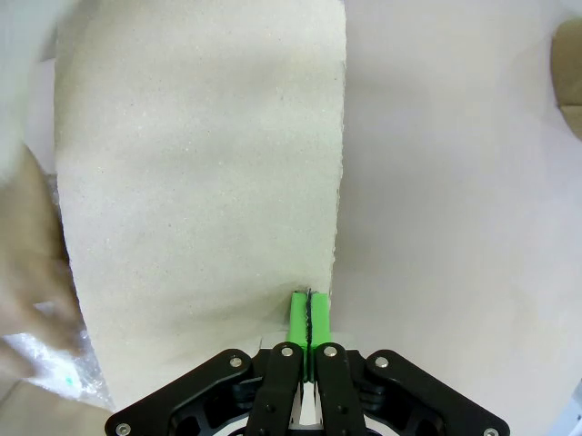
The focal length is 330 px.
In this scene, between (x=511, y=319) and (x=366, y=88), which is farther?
(x=511, y=319)

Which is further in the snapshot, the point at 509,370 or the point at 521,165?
the point at 509,370

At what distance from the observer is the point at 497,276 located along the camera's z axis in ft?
0.74

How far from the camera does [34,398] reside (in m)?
0.26

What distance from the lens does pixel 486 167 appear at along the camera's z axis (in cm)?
20.1

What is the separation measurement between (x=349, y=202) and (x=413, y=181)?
45mm

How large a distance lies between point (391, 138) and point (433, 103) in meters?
0.04

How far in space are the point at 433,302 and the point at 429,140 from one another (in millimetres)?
121

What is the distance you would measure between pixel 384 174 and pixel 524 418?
0.36 meters

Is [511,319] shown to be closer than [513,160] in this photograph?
No

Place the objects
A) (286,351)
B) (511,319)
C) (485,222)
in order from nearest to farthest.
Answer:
(286,351), (485,222), (511,319)

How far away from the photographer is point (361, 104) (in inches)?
7.55

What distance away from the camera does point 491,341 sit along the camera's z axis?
244mm

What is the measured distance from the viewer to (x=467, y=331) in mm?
240

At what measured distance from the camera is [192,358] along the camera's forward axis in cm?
14.7

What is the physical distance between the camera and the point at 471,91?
0.19 metres

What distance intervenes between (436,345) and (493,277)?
73 mm

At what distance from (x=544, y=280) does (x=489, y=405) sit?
0.15m

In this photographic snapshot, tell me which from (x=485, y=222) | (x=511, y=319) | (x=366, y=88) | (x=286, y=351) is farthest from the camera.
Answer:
(x=511, y=319)

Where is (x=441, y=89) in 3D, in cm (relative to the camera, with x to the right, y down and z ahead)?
(9.7, -8.9, 18.7)

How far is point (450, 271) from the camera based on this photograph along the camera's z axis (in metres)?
0.22

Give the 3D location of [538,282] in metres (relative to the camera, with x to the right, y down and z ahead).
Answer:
(0.214, 0.048, 0.227)

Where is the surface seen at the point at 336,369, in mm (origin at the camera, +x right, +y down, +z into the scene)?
(13, 44, 94)
